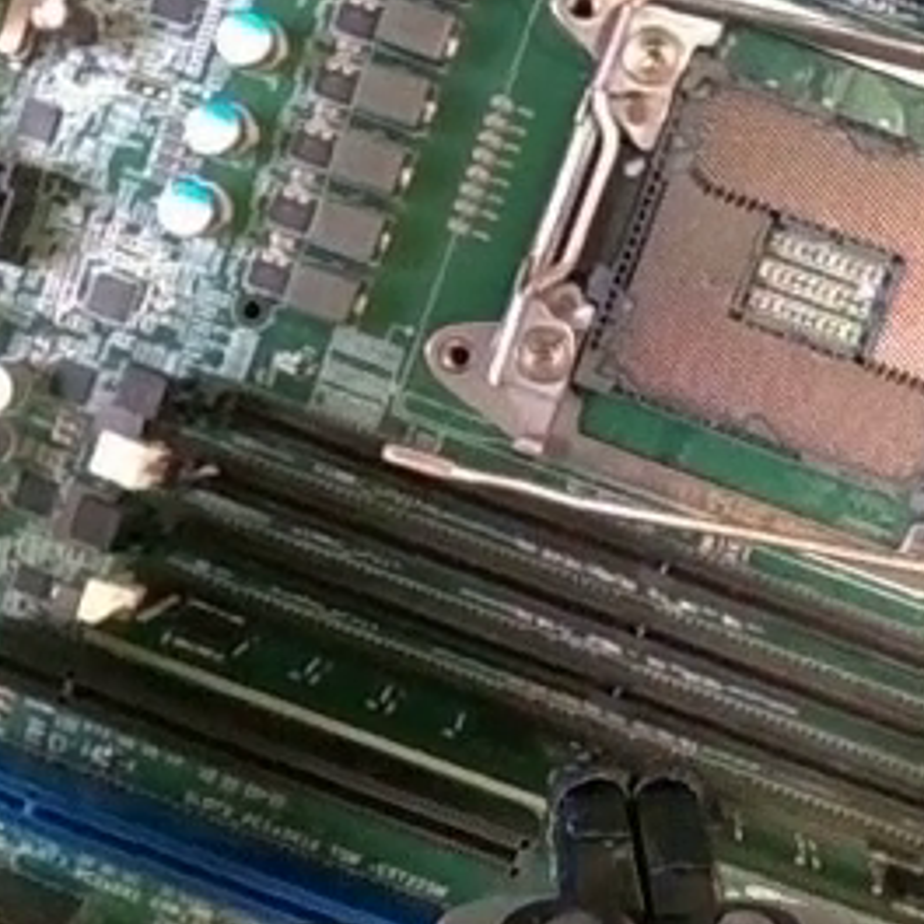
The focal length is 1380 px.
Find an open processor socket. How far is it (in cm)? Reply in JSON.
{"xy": [810, 267], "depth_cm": 20.7}
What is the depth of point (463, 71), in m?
0.207
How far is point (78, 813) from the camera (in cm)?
21.1
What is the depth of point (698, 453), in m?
0.209
